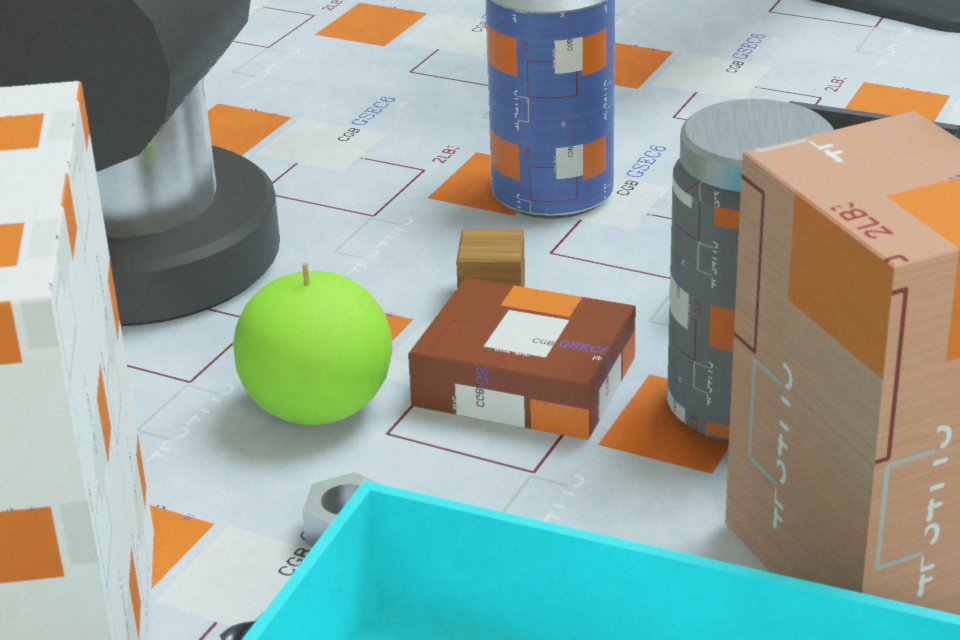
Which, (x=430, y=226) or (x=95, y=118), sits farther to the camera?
(x=430, y=226)

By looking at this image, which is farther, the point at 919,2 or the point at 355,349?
the point at 919,2

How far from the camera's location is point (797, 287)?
63.4 centimetres

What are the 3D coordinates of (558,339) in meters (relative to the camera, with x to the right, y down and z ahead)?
(0.035, 0.009, 0.803)

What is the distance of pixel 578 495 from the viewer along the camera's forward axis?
29.70 inches

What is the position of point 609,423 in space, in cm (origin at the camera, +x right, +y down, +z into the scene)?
(5.7, 4.5, 79.8)

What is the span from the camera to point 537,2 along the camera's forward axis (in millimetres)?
897

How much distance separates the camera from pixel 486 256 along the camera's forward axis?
2.840 feet

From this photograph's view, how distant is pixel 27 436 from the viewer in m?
0.532

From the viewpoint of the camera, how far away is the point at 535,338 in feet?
2.640

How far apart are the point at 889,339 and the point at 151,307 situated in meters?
0.407

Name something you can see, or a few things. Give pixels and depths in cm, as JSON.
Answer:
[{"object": "box", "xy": [523, 357], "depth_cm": 79.2}]

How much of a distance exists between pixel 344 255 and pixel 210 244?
0.272 ft

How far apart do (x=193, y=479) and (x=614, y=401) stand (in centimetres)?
18.9

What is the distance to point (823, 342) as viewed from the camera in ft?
2.056

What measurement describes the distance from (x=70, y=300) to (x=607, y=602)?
22.3 centimetres

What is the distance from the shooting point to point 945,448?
62.6cm

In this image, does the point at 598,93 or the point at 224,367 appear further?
the point at 598,93
